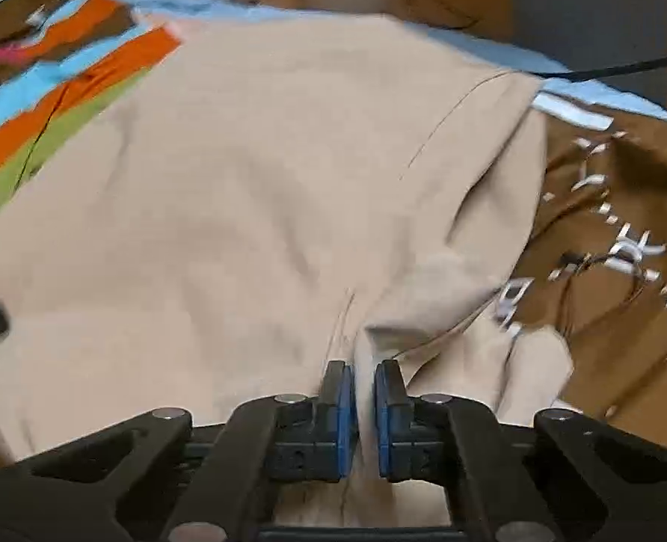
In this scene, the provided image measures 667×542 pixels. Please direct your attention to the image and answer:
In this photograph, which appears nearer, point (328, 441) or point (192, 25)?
point (328, 441)

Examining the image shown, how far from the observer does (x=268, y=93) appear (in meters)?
0.29

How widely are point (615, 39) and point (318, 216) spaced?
11.85 inches

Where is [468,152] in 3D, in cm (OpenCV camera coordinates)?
(6.5, -5.7, 26.1)

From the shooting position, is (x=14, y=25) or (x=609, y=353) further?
(x=14, y=25)

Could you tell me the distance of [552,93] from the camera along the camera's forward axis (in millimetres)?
358

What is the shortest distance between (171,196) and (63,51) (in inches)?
18.52

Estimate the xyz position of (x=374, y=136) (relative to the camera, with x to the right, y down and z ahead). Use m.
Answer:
(0.020, -0.066, 0.267)

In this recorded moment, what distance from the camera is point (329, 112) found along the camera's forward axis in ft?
0.91

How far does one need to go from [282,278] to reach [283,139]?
77mm

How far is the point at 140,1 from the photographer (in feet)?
2.22

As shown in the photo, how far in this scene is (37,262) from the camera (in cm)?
24.8

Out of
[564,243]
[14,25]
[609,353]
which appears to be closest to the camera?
[609,353]

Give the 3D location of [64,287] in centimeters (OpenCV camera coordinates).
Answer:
(-12.5, 0.9, 23.8)

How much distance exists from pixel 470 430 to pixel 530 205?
0.660ft

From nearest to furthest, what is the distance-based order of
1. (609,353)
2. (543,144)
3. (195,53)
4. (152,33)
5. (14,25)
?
(609,353) < (543,144) < (195,53) < (152,33) < (14,25)

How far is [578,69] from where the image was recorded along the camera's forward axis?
1.318 ft

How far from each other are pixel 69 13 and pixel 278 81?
54.7 centimetres

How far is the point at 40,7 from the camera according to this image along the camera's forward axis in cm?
70.6

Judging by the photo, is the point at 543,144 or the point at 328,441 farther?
the point at 543,144

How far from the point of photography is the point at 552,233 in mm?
257

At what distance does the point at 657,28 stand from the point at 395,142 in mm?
256

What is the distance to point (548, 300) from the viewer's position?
9.12 inches
